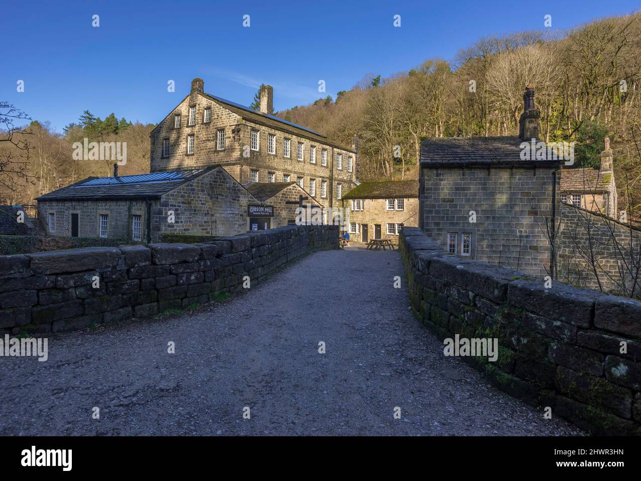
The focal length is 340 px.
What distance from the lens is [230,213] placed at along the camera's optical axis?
19687 millimetres

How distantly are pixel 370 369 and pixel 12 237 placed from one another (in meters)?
15.5

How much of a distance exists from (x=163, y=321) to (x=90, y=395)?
2.51 metres

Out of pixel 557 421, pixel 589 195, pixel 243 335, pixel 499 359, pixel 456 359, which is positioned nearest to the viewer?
pixel 557 421

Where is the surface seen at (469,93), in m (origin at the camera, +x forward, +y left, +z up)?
(43.02, -18.71, 18.49)

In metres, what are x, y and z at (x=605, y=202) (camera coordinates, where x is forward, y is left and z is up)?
(23.67, -19.75, 2.65)

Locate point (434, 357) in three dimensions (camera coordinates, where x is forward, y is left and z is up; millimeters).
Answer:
(4873, -1625, -1657)

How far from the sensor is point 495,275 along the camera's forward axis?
4.32 metres

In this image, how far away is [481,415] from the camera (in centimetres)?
343

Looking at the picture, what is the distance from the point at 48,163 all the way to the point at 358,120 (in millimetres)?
42180

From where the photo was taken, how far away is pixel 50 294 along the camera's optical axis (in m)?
5.07

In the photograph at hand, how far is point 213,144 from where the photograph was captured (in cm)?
3015

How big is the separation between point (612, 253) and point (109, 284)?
59.9 feet

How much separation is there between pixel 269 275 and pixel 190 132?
85.5ft

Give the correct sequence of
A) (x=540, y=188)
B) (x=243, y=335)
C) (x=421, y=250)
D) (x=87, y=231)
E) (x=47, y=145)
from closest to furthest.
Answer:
1. (x=243, y=335)
2. (x=421, y=250)
3. (x=540, y=188)
4. (x=87, y=231)
5. (x=47, y=145)

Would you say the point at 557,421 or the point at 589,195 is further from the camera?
the point at 589,195

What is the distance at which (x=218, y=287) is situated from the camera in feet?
24.9

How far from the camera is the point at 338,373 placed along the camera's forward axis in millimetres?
4339

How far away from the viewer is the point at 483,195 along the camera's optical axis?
15.2m

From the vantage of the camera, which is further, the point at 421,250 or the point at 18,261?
the point at 421,250

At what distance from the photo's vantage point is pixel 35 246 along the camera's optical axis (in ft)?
42.1

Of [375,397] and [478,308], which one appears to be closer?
[375,397]

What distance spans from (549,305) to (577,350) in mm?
458
